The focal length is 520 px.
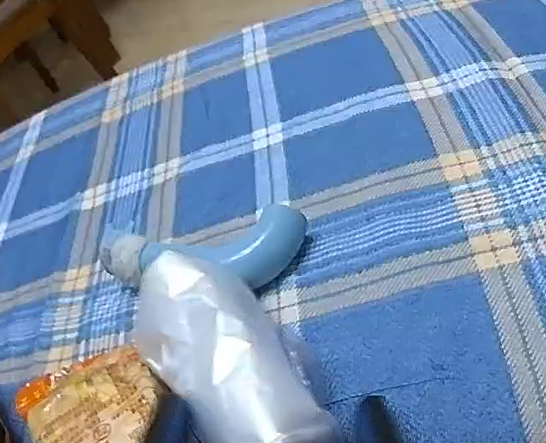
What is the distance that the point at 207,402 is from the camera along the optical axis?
114mm

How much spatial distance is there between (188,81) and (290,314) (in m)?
0.163

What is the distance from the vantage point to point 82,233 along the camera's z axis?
0.222m

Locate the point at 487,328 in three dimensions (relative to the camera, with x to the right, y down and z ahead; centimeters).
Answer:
(5.8, 2.8, 13.1)

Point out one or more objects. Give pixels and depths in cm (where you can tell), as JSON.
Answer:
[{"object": "blue curved toy", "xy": [255, 245], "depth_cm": 16.1}, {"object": "clear plastic bag", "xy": [238, 381]}]

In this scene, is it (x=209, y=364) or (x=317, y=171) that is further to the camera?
(x=317, y=171)

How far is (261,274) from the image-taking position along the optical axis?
0.161 metres

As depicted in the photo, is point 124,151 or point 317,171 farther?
point 124,151

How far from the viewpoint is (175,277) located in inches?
5.41

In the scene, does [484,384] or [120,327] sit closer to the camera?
[484,384]

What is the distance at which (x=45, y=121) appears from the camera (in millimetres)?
315

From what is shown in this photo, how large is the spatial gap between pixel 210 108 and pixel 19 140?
0.151 m

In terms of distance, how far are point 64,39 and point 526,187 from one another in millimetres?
2375

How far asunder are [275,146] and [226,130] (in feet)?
0.103

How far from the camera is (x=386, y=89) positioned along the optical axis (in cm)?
21.0

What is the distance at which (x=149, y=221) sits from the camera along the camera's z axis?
0.210 m

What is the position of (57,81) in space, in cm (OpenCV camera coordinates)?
(-81.8, -54.8, 184.5)

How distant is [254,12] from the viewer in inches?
63.22
